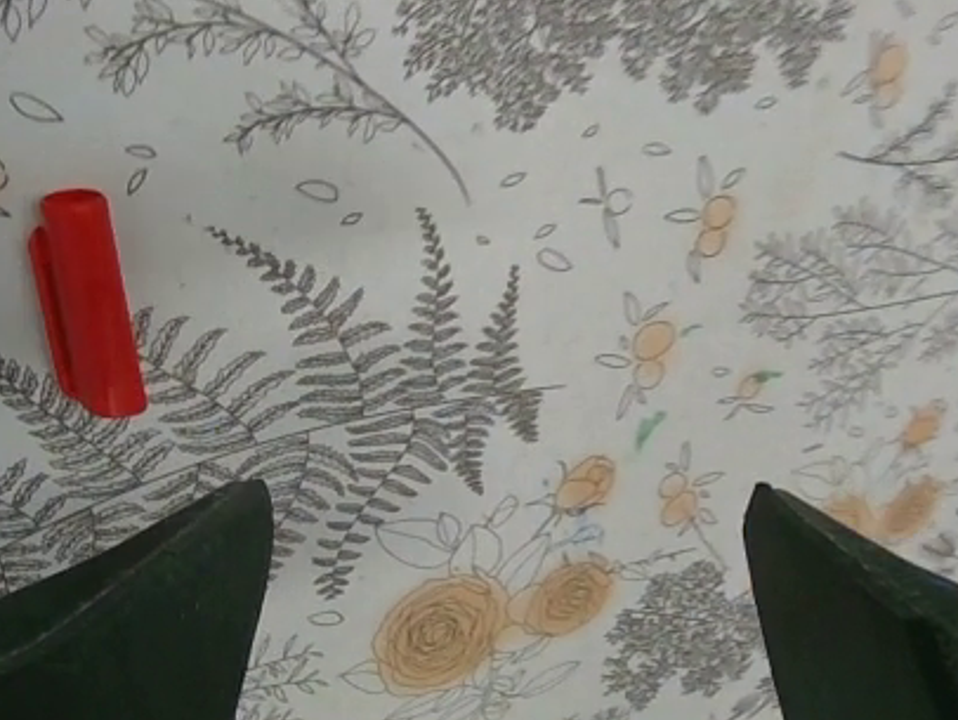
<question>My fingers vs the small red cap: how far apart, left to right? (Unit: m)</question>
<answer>0.074 left</answer>
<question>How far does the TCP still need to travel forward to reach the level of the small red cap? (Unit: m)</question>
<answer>0.035</answer>
